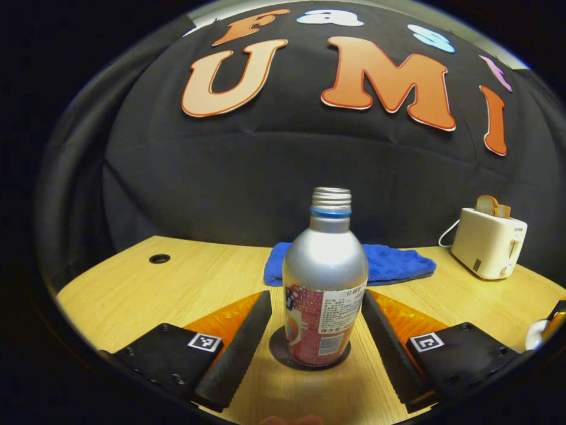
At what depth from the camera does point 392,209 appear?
400 mm

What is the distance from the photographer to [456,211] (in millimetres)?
380

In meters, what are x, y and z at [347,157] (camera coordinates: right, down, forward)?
(0.134, -0.135, 0.370)

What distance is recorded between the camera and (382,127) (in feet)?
1.101

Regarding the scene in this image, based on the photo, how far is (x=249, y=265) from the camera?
1.209 ft

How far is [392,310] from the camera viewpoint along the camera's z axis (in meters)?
0.099

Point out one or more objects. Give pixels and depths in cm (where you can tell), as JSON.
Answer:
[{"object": "silver water bottle", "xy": [325, 277]}, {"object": "dark round coaster", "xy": [278, 355], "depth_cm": 13.4}]

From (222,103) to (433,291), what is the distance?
2.055 feet

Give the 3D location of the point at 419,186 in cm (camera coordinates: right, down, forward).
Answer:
(33.3, -7.7, 37.3)

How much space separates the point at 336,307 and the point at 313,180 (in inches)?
13.22

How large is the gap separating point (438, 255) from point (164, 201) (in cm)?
77.0

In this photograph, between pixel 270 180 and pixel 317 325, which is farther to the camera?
pixel 270 180

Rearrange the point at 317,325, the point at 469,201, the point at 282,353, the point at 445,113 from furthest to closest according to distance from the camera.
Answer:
1. the point at 469,201
2. the point at 445,113
3. the point at 282,353
4. the point at 317,325

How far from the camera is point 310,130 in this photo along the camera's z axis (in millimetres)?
362

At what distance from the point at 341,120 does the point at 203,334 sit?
0.435m

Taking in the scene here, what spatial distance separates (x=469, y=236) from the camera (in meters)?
0.295

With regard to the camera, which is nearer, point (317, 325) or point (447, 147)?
point (317, 325)

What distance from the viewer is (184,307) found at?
214mm
